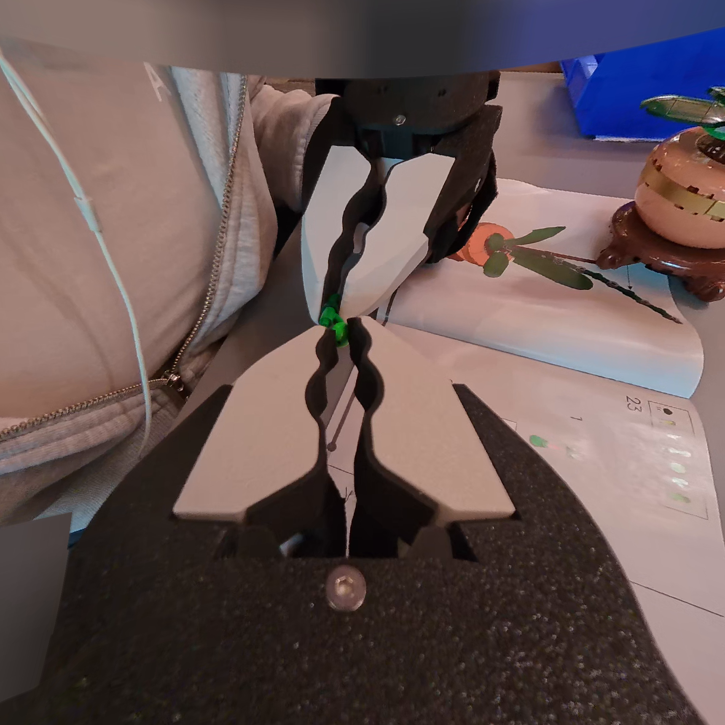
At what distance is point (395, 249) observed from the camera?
0.149 metres

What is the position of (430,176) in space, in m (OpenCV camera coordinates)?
(0.031, -0.085, 0.155)

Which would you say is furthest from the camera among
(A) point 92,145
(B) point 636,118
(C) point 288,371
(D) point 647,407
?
(B) point 636,118

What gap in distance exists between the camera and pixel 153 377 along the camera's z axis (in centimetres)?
18.0

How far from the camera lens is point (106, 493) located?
0.650 feet

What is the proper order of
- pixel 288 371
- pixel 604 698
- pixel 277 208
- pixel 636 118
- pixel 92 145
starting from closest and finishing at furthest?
pixel 604 698 < pixel 288 371 < pixel 92 145 < pixel 277 208 < pixel 636 118

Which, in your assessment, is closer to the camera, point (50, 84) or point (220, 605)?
point (220, 605)

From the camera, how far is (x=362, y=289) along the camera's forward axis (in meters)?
0.150

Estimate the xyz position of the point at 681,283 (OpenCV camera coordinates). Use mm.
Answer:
(216, -54, 240)

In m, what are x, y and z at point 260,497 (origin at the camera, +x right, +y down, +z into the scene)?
(-0.020, 0.026, 0.065)

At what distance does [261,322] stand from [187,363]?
5.4 centimetres

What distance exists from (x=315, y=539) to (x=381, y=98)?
21.3 centimetres

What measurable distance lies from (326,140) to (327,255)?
0.223 feet

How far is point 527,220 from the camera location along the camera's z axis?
0.283 meters

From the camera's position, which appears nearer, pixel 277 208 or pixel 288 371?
pixel 288 371

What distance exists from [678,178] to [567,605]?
0.800 feet

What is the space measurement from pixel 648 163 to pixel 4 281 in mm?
330

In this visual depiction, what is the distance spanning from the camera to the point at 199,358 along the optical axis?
0.207 meters

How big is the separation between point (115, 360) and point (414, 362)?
0.136 metres

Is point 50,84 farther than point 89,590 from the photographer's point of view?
Yes

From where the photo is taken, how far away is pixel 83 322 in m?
0.134

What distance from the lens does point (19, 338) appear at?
0.117 meters

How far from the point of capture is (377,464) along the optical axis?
2.86 inches
